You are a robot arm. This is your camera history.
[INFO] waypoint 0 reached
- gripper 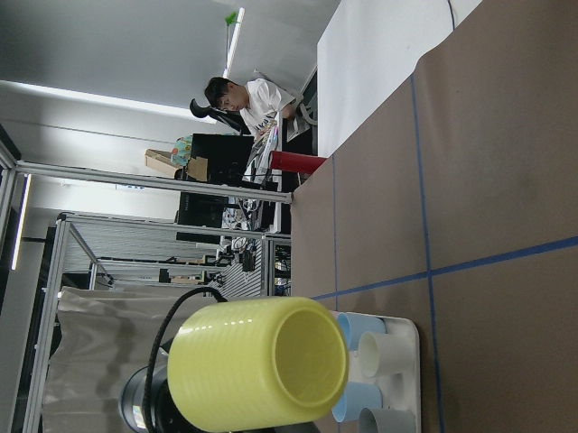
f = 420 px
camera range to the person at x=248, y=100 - 274.3 cm
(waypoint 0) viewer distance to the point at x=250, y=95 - 271.0 cm
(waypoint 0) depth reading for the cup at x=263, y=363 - 26.7 cm
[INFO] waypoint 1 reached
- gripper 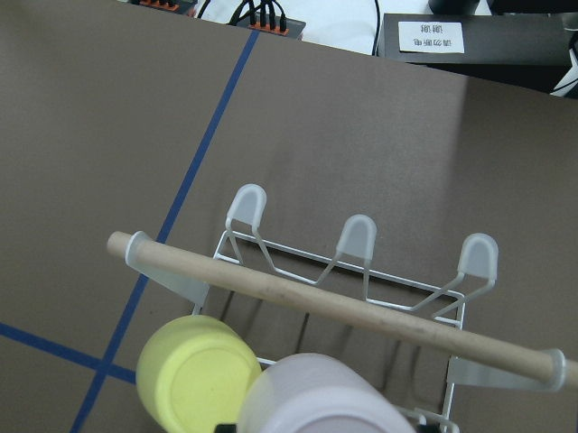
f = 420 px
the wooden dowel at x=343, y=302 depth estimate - 20.6 cm
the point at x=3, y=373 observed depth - 37.3 cm
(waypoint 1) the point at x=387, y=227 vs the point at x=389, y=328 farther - the point at x=387, y=227
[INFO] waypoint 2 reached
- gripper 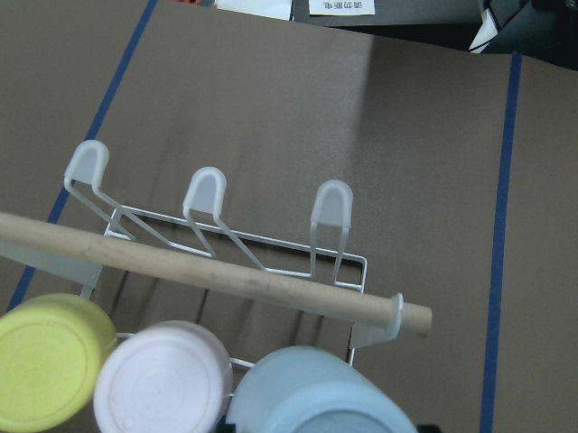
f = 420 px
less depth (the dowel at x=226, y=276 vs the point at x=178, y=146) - the dowel at x=226, y=276
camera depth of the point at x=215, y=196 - 22.0 cm
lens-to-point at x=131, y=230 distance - 37.6 cm
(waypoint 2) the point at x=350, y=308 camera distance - 18.2 cm
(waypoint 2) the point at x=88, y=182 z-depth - 22.6 cm
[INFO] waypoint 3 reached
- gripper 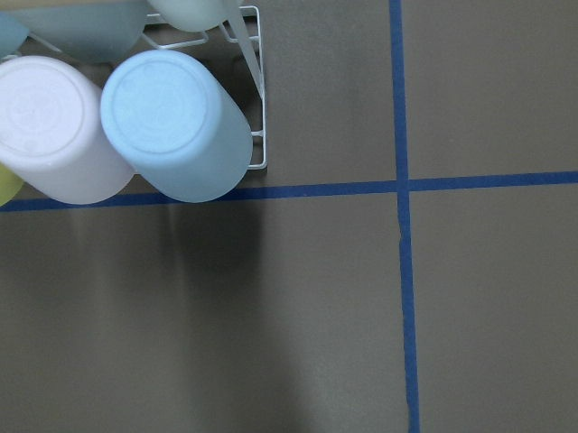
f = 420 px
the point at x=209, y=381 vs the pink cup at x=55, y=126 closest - the pink cup at x=55, y=126
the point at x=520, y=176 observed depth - 34.4 cm
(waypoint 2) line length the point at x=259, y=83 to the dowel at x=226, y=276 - 29.6 cm
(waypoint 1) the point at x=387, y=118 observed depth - 45.0 cm
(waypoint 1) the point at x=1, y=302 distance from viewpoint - 39.6 cm
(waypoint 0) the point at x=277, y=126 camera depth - 229.8 cm
